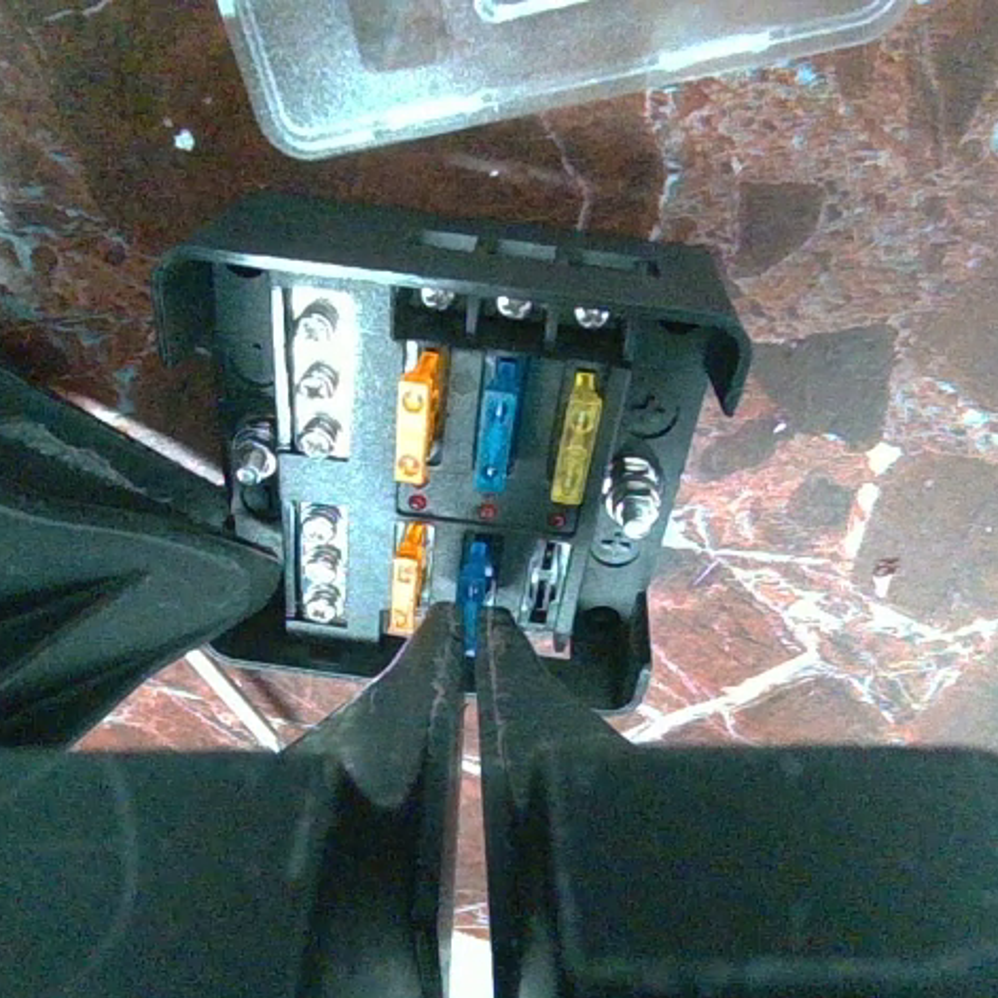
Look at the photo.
1. Please check if the fingers are aligned to the blue fuse near (507, 376) within 0.02 m.
no
2. Could you estimate how far the fuse box near (460, 401) is from the fingertips of the gripper, in metres? No need to be exact.
0.04 m
